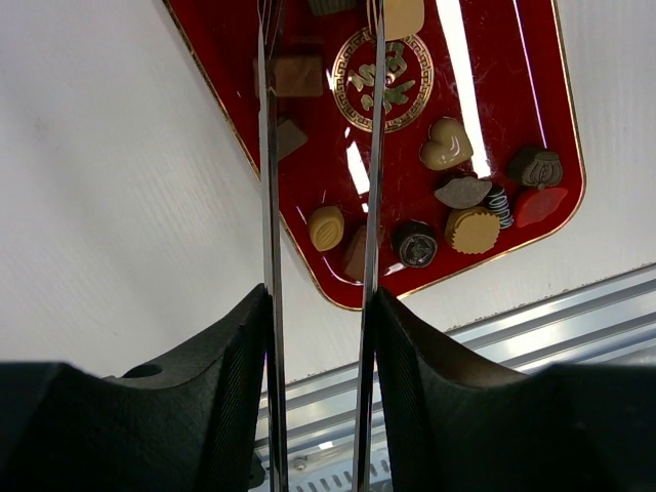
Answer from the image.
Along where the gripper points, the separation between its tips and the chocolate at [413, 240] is 7.5 centimeters.
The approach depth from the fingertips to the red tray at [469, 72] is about 12.9 centimeters.
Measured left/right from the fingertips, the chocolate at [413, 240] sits 5.4 centimeters right.
